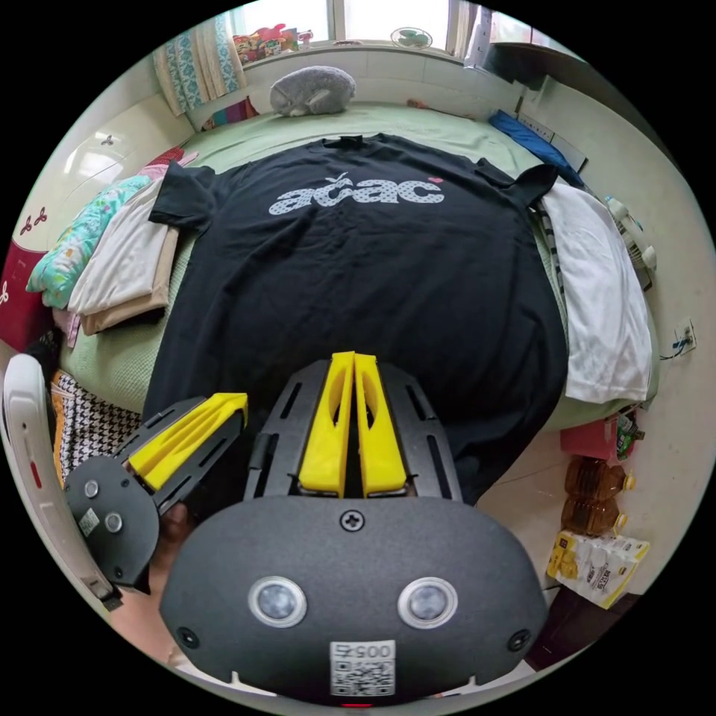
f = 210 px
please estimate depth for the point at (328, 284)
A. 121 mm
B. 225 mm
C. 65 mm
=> B
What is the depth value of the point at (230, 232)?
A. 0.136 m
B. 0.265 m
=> B
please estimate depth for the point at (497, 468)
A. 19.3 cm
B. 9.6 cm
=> A
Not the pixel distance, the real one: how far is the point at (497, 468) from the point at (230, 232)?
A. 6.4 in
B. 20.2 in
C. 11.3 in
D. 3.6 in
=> B
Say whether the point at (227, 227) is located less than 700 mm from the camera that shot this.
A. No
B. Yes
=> B
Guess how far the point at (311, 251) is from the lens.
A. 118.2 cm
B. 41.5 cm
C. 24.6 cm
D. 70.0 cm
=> C
